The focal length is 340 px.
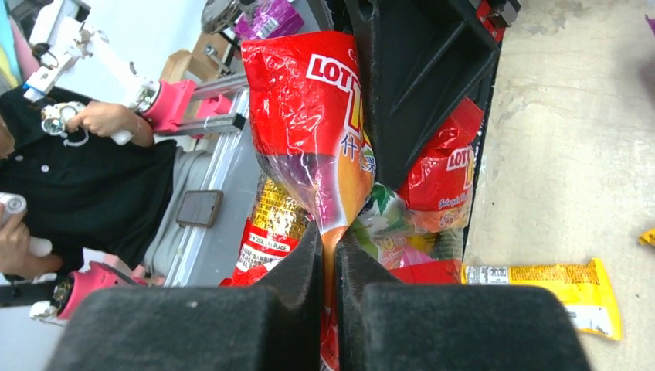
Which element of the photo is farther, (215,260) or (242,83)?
(242,83)

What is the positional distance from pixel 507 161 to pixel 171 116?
862 millimetres

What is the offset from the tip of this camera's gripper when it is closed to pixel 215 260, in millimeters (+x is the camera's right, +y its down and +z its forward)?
(-227, 118, 496)

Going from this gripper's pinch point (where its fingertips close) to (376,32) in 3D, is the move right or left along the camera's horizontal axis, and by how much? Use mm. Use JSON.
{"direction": "right", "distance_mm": 18}

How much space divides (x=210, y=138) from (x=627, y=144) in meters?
0.808

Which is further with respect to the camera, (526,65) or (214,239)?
(214,239)

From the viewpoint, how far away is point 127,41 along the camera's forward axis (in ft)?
8.051

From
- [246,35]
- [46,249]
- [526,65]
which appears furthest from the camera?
[46,249]

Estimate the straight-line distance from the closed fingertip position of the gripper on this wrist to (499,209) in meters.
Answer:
0.283

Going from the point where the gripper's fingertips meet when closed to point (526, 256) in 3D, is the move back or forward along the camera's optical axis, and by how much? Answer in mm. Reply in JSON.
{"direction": "forward", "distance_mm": 184}

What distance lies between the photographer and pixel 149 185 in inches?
36.31

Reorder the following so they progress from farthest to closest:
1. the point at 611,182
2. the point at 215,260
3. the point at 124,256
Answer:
the point at 124,256, the point at 215,260, the point at 611,182

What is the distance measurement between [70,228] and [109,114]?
32.0 centimetres

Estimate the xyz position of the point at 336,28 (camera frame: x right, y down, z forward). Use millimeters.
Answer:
(1, -79, 163)

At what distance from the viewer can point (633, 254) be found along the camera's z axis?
0.933 ft

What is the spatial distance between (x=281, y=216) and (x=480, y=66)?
108 mm

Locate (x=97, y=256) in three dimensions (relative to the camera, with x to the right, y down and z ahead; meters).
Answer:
(-0.679, 0.189, 0.954)

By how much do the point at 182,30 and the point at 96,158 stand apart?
2.300 meters

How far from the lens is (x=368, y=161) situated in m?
0.134

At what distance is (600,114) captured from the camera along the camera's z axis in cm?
33.6

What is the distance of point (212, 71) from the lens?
2.728m

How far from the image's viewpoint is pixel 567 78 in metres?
0.368

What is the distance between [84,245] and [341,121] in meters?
1.045

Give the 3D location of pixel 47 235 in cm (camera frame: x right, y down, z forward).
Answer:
(-72.6, 11.2, 83.9)

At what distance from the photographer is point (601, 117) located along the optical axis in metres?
0.335

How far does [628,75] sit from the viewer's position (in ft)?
1.094

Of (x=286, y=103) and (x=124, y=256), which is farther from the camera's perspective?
(x=124, y=256)
